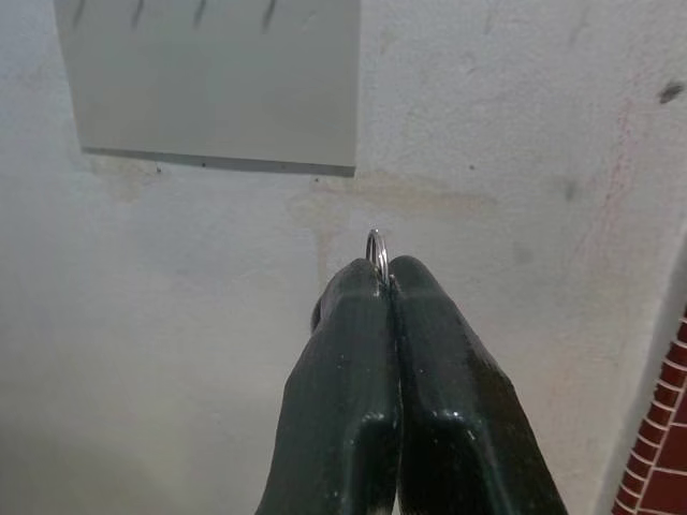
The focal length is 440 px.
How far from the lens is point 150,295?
51.8 cm

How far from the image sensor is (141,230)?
0.485 metres

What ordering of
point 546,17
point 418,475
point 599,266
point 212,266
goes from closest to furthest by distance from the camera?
point 418,475 → point 546,17 → point 599,266 → point 212,266

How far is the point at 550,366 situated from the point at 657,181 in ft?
0.627

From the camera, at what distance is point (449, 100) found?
355mm

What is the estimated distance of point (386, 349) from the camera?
0.215 ft

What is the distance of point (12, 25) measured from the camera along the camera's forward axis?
0.431 m

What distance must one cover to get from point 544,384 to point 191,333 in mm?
396

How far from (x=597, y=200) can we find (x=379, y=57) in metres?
0.214

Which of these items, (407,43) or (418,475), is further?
(407,43)

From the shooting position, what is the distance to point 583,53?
0.321 metres

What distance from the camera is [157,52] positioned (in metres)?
0.399

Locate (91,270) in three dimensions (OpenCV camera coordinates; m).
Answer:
(-0.311, 0.024, 0.529)

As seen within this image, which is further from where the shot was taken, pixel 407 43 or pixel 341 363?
pixel 407 43

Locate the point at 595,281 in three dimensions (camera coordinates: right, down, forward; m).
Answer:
(0.221, 0.027, 0.381)

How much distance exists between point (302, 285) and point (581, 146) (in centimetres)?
28.5

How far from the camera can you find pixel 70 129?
1.508 ft
